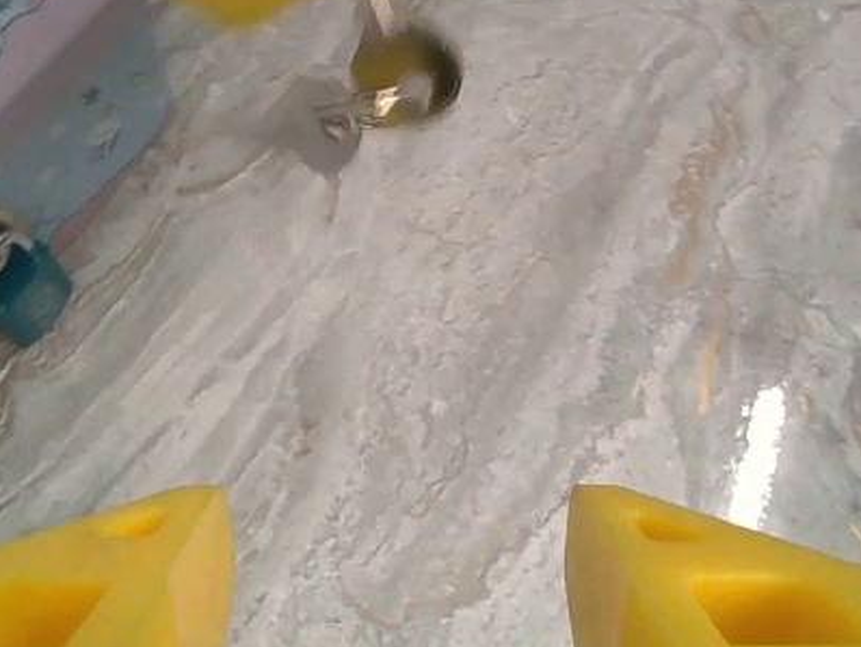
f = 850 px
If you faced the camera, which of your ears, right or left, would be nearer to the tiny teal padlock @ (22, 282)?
right

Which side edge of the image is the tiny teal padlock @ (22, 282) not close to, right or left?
right

